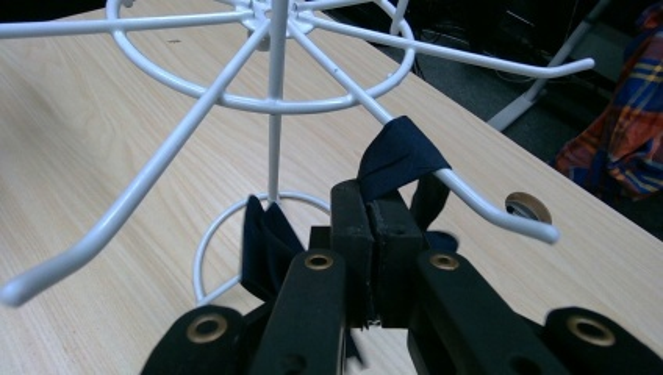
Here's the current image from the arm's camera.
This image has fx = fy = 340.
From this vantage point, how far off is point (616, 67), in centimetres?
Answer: ~127.0 centimetres
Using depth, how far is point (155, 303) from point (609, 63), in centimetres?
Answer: ~168.3 centimetres
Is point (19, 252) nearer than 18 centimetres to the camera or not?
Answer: no
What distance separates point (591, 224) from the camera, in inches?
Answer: ~13.9 inches
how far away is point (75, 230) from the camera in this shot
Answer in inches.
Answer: ~10.5 inches
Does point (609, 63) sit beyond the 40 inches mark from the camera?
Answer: yes
